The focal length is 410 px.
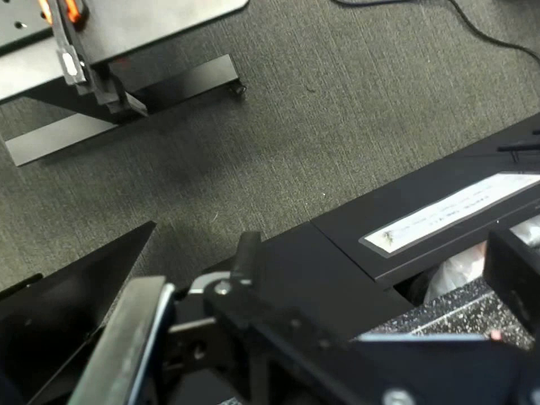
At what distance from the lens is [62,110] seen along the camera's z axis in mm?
1172

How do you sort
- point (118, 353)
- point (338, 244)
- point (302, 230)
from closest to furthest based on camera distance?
point (118, 353) < point (338, 244) < point (302, 230)

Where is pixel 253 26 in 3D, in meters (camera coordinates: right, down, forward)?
(-0.044, -0.501, 1.183)

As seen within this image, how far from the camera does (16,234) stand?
3.983 feet

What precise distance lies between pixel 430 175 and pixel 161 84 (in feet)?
2.44

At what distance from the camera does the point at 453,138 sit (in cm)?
122.1

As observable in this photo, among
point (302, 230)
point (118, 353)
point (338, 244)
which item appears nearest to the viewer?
point (118, 353)

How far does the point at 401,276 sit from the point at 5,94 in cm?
50.5

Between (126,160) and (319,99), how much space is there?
1.897 feet

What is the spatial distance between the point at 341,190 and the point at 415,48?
47.9 centimetres

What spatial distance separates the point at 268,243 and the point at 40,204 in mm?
643

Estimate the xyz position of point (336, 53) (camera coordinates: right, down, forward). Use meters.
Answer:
(0.196, -0.436, 1.200)

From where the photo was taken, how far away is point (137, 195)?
3.982ft

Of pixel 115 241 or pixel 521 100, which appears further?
pixel 521 100

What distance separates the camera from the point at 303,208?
1.24m

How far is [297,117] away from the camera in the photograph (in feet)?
3.97

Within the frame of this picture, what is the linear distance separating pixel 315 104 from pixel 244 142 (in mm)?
237

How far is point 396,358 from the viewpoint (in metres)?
0.08

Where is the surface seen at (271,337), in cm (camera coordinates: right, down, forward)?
(0.0, 2.9, 8.8)

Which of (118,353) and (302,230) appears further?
(302,230)

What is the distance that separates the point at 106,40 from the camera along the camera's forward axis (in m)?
0.43

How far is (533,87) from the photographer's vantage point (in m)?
1.21

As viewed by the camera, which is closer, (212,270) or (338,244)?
(338,244)
